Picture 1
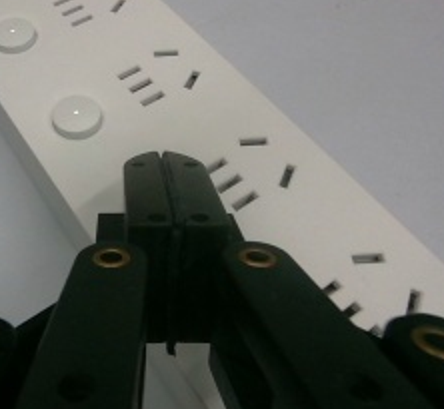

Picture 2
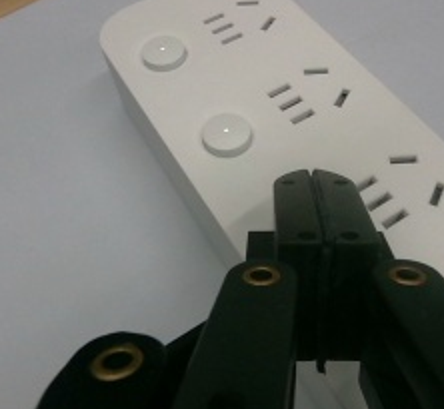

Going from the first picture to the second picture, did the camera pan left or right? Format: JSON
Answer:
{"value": "left"}
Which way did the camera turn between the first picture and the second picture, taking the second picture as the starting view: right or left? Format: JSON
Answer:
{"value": "right"}
